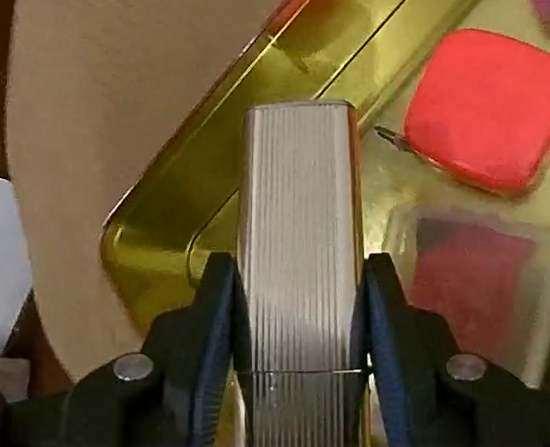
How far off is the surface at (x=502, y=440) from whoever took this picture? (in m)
The surface at (x=502, y=440) sits about 0.063 m away.
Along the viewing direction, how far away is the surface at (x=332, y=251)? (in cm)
Its depth is about 11.0 cm.
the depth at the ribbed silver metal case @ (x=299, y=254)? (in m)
0.110 m, roughly.
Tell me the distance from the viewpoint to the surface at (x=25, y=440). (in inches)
It's roughly 2.7 in from the lens.
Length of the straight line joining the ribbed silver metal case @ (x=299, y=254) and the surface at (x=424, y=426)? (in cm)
It comes to 4.8 cm.
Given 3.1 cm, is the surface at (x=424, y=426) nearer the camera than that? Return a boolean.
False
